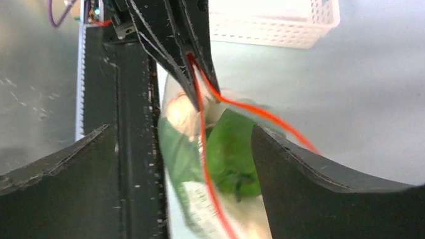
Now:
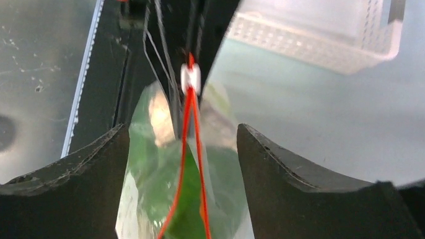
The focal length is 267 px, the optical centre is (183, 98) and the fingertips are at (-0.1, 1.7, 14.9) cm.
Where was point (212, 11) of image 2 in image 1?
out of view
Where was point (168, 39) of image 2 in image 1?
[157, 33]
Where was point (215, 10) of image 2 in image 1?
out of view
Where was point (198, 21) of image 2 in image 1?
[179, 5]
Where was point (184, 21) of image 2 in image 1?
[163, 13]
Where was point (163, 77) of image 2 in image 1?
[167, 64]
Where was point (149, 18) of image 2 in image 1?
[134, 19]
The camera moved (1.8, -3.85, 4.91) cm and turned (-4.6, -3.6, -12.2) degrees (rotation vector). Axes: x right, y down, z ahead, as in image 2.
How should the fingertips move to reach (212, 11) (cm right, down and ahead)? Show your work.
Match in image 1: out of view, so can't triangulate
Depth ≈ 14.2 cm
Right of the camera = (x − centre x) × depth / focal length = (212 − 183) × 14.2 / 267 = 1.5 cm
Down from the camera = (y − centre y) × depth / focal length = (11 − 98) × 14.2 / 267 = -4.6 cm
From the fingertips = (right, down, depth) − fingertips = (1.5, -4.6, 14.2) − (-0.1, 1.7, 14.9) = (1.6, -6.3, -0.7) cm
Between the fingers? no
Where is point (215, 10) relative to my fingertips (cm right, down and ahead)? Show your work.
Match in image 1: out of view, so can't triangulate
Depth ≈ 14.2 cm
Right of the camera = (x − centre x) × depth / focal length = (215 − 183) × 14.2 / 267 = 1.7 cm
Down from the camera = (y − centre y) × depth / focal length = (10 − 98) × 14.2 / 267 = -4.7 cm
From the fingertips = (right, down, depth) − fingertips = (1.7, -4.7, 14.2) − (-0.1, 1.7, 14.9) = (1.8, -6.4, -0.7) cm
Between the fingers? no
